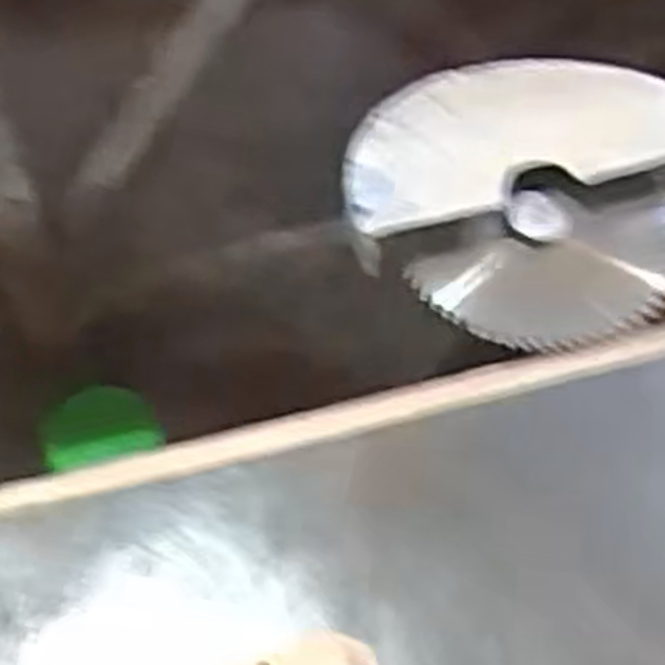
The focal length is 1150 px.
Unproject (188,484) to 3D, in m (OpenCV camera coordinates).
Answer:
(-0.087, 0.092, 0.698)

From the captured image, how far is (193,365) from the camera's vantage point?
1.613 m

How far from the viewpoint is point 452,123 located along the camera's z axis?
2.783ft

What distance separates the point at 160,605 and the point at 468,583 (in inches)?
7.05

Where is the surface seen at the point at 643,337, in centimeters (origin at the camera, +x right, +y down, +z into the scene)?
(20.7, 0.3, 76.0)

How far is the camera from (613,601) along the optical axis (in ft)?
2.154

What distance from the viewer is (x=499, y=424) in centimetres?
71.7

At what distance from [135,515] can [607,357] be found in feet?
1.046

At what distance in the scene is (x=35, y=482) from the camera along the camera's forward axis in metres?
0.691

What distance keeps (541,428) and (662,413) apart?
78 millimetres

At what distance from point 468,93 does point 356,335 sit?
74.4 cm

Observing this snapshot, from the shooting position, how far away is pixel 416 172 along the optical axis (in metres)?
0.810

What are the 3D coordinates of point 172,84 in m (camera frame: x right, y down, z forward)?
(-0.147, -0.228, 1.098)

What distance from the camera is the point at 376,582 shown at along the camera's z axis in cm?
66.8

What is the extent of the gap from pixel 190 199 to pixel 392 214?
105.5 cm

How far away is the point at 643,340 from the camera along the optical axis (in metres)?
0.758

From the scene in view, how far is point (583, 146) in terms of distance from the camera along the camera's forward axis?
831mm

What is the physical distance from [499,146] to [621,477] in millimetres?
263
